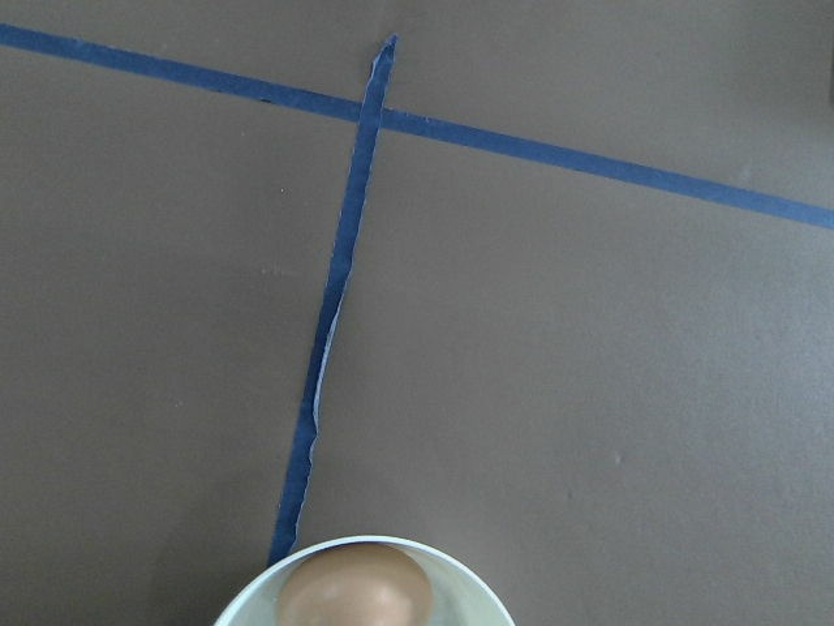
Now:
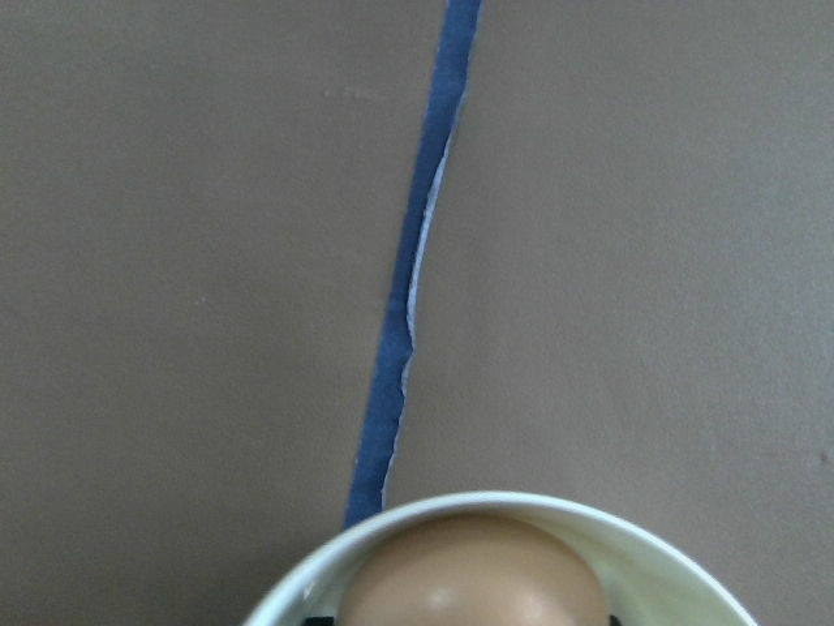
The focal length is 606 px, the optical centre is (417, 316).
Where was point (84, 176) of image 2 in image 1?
[102, 324]
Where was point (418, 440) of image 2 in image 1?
[320, 491]
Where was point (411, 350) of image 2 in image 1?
[315, 434]
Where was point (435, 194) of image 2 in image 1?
[332, 335]
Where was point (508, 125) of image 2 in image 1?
[378, 291]
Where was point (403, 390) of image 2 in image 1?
[310, 459]
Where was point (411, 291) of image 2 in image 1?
[316, 396]
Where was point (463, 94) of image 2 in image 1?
[350, 272]
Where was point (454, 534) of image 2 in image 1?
[338, 549]
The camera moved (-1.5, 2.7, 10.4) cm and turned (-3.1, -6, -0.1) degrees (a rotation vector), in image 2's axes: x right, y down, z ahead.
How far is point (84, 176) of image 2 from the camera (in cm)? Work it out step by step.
In image 1: (102, 324)
Lens distortion: small
Corrected for the turn = (102, 324) rotated by (3.1, 6, 0.1) degrees = (179, 291)
Parallax in y = 291 − 176 = 115 px
Pixels from centre = 291 − 316 = -25 px
Depth = (focal length × move down − pixels from centre × move ahead) / parallax = (606 × 2.7 − (-25) × 10.4) / 115 = (1636.2 − (-260)) / 115 = 1896.2 / 115 = 16.5 cm
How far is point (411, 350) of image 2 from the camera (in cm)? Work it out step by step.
In image 1: (315, 434)
Lens distortion: small
Corrected for the turn = (315, 434) rotated by (3.1, 6, 0.1) degrees = (380, 399)
Parallax in y = 399 − 350 = 49 px
Pixels from centre = 399 − 316 = 83 px
Depth = (focal length × move down − pixels from centre × move ahead) / parallax = (606 × 2.7 − 83 × 10.4) / 49 = (1636.2 − 863.2) / 49 = 773 / 49 = 15.8 cm
